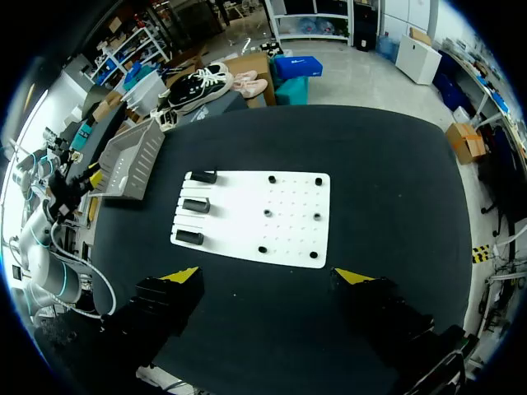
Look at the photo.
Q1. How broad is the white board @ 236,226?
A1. About 0.157 m

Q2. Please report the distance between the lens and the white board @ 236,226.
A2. About 0.295 m

